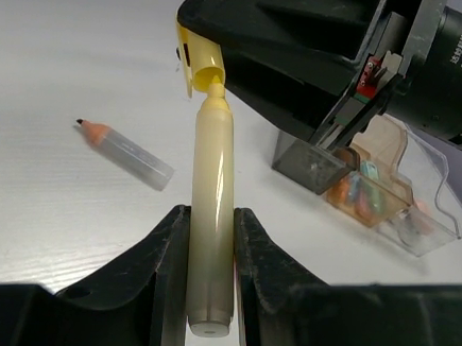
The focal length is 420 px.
[request] Tell me the distance from the viewpoint to the yellow stub. Report lengths in cm.
[reply] 17.5 cm
[request] Tell me the distance from the viewpoint to the marker at pixel (x=112, y=142). Report lengths in cm.
[reply] 38.7 cm
[request] How long is the marker at pixel (x=112, y=142), in cm?
[reply] 10.3 cm
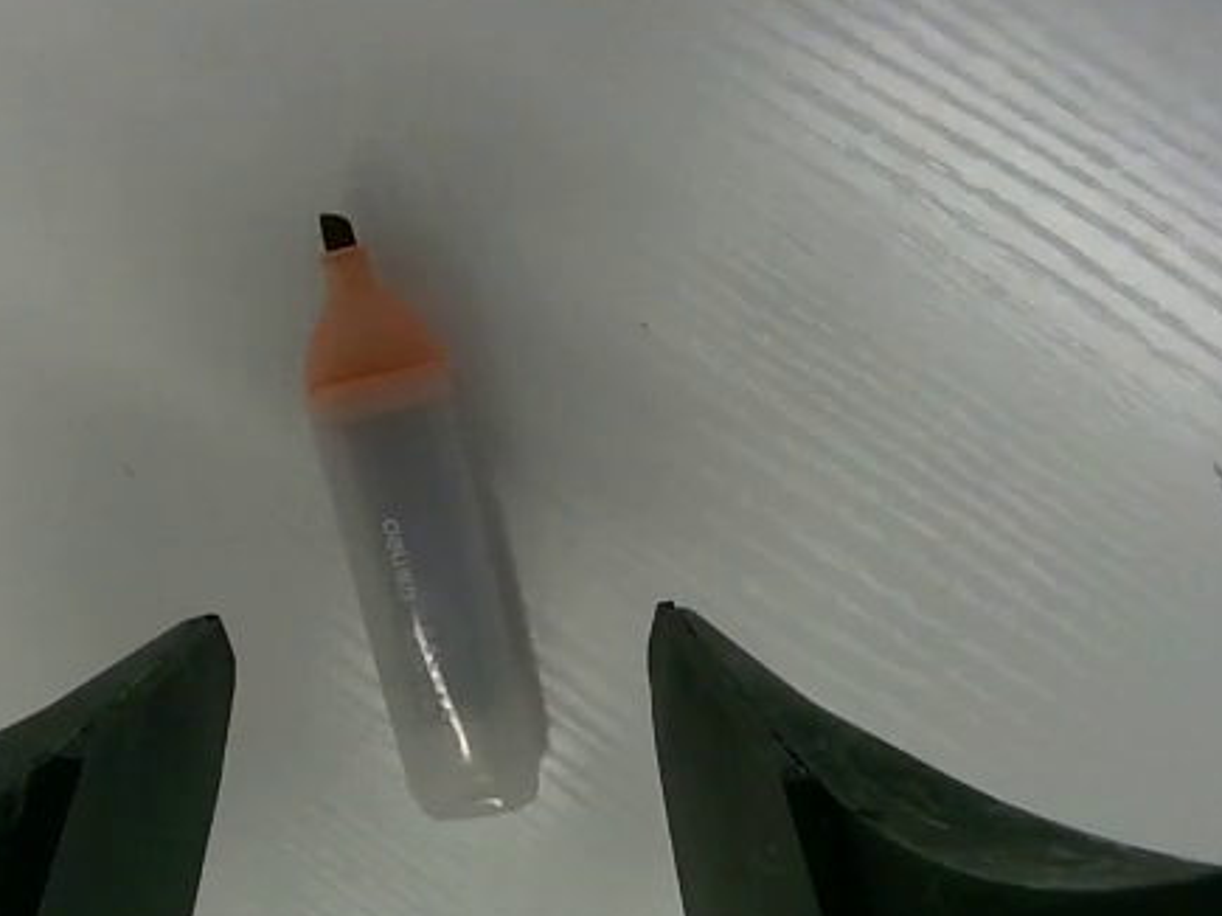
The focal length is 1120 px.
[request] Tell me the distance from the viewpoint to the orange highlighter. Report lengths in cm.
[reply] 18.9 cm
[request] How long is the orange highlighter, in cm?
[reply] 11.0 cm
